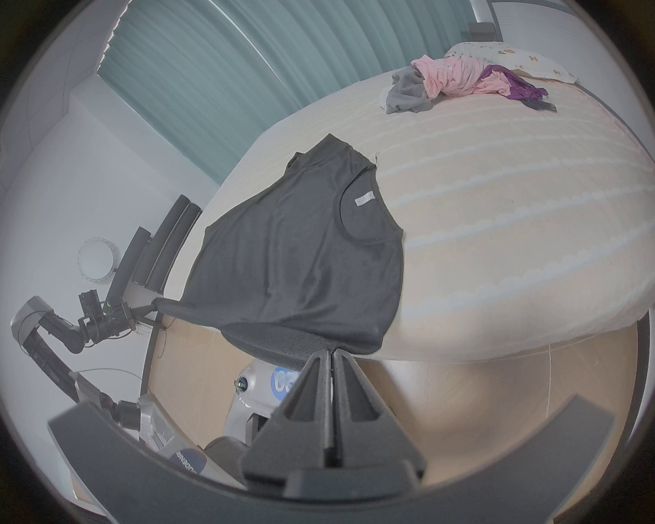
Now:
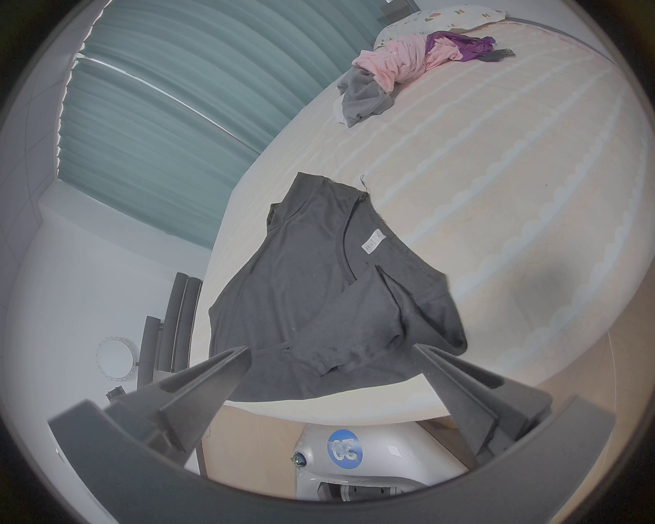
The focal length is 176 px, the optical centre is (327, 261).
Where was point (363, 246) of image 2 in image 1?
[356, 200]
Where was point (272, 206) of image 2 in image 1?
[296, 154]
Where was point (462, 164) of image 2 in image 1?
[454, 168]
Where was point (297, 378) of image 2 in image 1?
[267, 284]
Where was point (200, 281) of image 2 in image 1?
[199, 210]
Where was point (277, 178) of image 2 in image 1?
[308, 135]
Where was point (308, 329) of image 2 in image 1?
[291, 248]
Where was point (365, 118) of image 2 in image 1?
[403, 111]
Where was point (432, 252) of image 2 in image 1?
[402, 216]
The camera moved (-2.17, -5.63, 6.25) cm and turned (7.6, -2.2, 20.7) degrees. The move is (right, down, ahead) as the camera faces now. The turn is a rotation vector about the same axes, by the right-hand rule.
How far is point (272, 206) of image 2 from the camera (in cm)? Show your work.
In image 1: (296, 154)
Lens distortion: too large to triangulate
Depth ~ 42.5 cm
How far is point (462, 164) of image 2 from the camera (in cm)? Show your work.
In image 1: (454, 168)
Lens distortion: too large to triangulate
Depth ~ 16.8 cm
